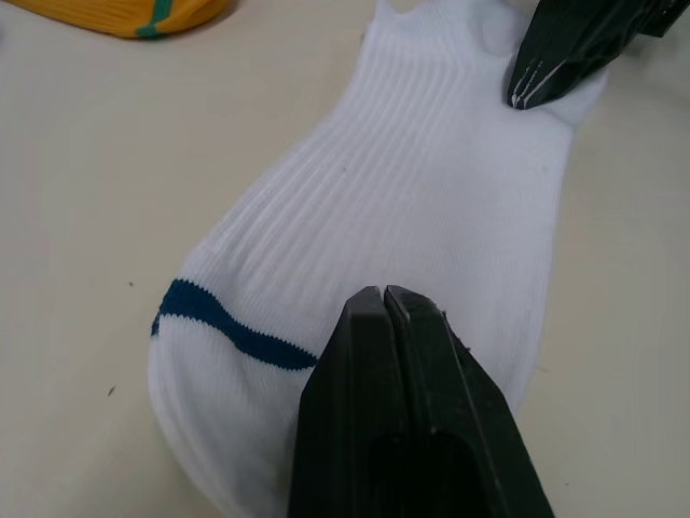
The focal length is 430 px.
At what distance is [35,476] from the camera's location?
3.34 inches

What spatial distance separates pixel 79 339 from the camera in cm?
10.1

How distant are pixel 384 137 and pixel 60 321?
0.353ft

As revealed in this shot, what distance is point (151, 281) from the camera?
106mm

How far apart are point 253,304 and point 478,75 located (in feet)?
0.44

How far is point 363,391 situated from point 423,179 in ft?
0.28

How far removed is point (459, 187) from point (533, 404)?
2.57 inches

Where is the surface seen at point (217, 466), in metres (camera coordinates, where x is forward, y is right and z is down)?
(0.077, -0.023, 0.038)

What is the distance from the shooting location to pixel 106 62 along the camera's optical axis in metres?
0.18

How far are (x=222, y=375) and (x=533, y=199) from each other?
10.3cm

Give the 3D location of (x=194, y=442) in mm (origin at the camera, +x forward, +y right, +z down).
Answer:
(79, -28, 34)

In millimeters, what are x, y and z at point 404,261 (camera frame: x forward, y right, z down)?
(112, 15, 1)

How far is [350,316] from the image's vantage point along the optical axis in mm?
74

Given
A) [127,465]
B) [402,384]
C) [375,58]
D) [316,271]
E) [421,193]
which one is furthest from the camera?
[375,58]

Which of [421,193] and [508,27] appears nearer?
[421,193]

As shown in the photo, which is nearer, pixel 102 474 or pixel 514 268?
pixel 102 474

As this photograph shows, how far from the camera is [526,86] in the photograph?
0.488ft

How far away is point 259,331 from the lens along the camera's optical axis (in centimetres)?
9.4

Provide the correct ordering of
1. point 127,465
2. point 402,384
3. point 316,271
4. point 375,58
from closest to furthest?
point 402,384, point 127,465, point 316,271, point 375,58

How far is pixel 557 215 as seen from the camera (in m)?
0.13

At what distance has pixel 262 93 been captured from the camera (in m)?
0.17

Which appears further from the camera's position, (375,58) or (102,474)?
(375,58)

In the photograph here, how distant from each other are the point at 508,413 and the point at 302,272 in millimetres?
58
